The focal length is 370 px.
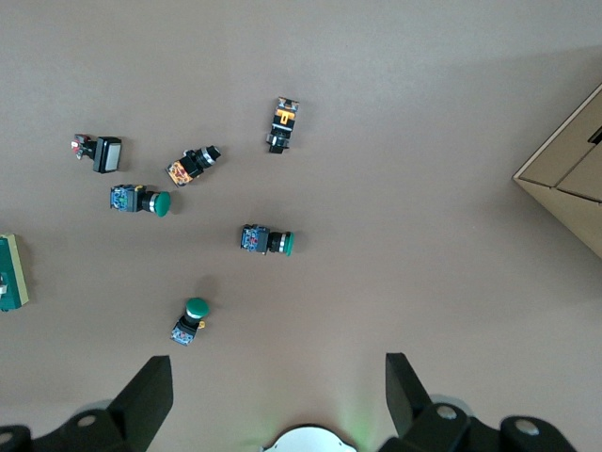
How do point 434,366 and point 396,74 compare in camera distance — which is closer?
point 396,74

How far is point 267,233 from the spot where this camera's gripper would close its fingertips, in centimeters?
39.5

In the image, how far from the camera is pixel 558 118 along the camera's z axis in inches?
20.78

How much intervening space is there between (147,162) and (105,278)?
0.699 ft

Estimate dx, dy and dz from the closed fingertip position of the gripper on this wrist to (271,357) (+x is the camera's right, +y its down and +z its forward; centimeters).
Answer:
(-4.6, 17.4, 48.9)

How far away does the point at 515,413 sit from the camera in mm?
699

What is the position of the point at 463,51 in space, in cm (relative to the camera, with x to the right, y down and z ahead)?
(22.2, -24.4, 50.0)

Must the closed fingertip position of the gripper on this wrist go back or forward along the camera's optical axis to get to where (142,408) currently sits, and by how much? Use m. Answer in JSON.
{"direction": "back", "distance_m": 0.042}

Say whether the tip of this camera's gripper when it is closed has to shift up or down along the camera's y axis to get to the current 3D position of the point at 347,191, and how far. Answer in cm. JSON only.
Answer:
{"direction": "up", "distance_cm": 11.5}

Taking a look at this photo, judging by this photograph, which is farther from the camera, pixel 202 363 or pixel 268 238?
pixel 202 363

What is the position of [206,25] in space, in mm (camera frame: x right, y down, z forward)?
(-131, -272, 487)

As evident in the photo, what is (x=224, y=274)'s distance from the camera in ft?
1.971

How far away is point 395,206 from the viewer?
568 millimetres

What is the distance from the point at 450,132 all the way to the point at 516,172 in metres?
0.124

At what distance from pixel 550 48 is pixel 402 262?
1.206 ft

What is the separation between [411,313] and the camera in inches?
24.71

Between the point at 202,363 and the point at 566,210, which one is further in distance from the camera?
the point at 202,363

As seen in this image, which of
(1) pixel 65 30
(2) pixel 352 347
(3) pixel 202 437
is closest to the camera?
(1) pixel 65 30

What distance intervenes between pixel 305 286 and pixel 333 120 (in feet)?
0.888

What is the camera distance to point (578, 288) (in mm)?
617

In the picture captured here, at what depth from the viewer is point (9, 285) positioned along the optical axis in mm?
571

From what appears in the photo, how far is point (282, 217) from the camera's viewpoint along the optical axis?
22.51 inches

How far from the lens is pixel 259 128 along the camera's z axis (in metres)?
0.529

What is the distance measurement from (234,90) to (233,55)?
0.047 meters

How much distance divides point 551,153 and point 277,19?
426 mm

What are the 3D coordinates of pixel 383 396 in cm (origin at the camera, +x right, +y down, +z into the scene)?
(15.1, 31.9, 68.3)

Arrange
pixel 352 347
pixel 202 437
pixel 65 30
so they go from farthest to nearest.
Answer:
pixel 202 437 > pixel 352 347 > pixel 65 30
